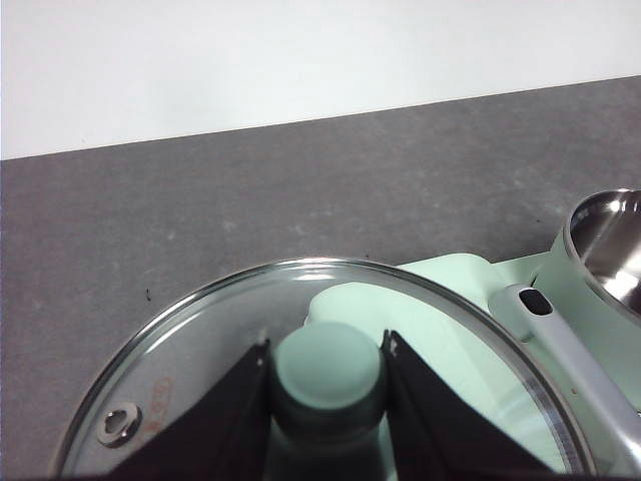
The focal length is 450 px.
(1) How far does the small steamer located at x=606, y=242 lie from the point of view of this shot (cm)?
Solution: The small steamer located at x=606, y=242 sits about 40.4 cm away.
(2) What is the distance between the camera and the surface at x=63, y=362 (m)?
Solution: I'd estimate 0.404 m.
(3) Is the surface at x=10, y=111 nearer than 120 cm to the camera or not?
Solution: Yes
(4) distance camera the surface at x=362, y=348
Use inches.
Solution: Its depth is about 4.4 in.
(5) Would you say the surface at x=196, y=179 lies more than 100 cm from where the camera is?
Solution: No
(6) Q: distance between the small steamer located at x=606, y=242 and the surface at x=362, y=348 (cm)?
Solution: Straight line: 37.8 cm.
